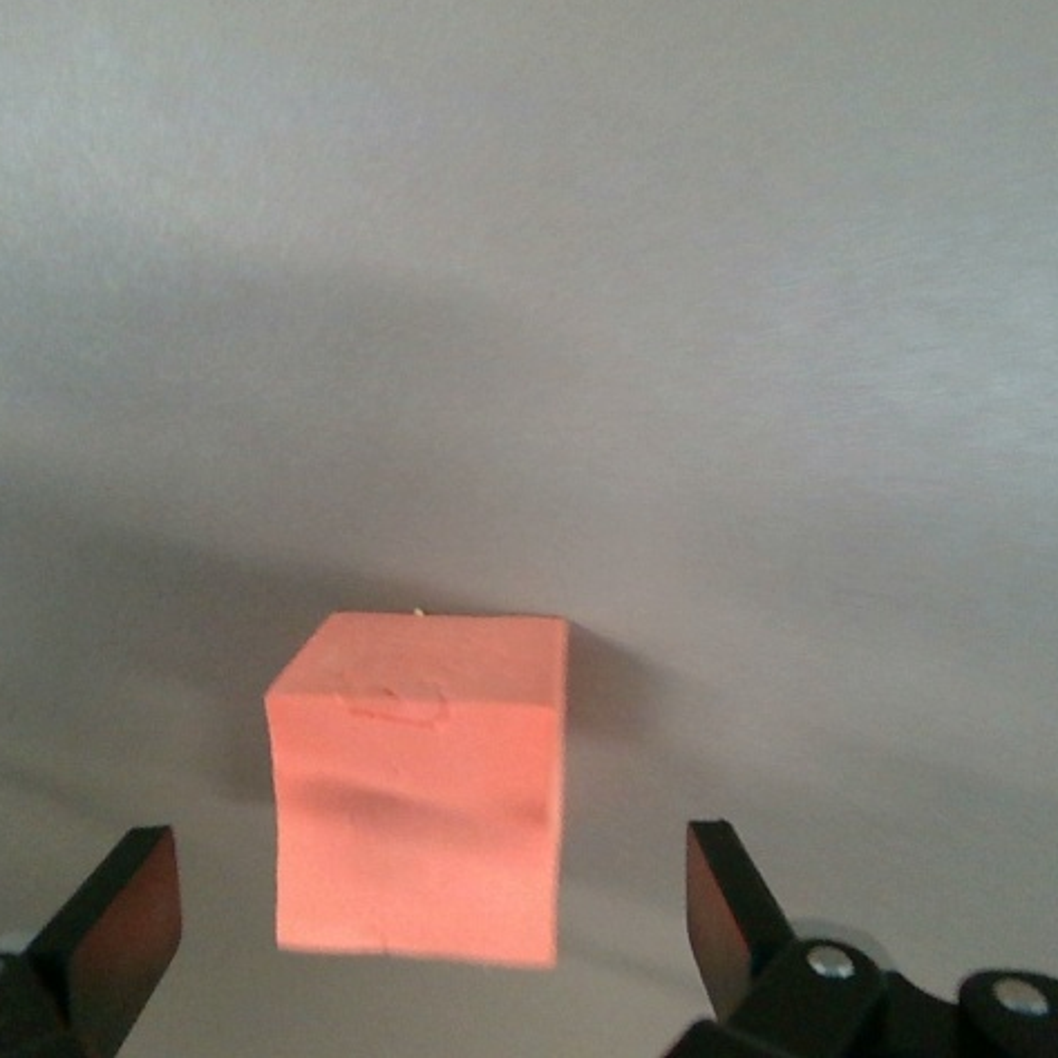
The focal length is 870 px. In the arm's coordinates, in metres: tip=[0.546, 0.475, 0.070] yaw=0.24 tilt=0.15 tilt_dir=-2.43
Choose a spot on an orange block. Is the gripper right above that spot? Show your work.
Orange block: at (421, 790)
Spot straight below the gripper: (446, 804)
Error right in the picture: about -0.005 m
Error up in the picture: about 0.002 m
Picture right, in the arm's axes = (cos(yaw), sin(yaw)) = (cos(0.24), sin(0.24)) = (0.971, 0.238)
Picture up, in the arm's axes = (-sin(yaw), cos(yaw)) = (-0.238, 0.971)
Move = error right * picture right + error up * picture up = -0.005 * (0.971, 0.238) + 0.002 * (-0.238, 0.971) = (-0.005, 0.001) m
Goal = tip + move = (0.546, 0.475) + (-0.005, 0.001) = (0.541, 0.476) m
Distance to move = sqrt((-0.005)^2 + 0.001^2) = 0.005 m
Lined up (within 0.02 m)? 0.005 < 0.02, so yes
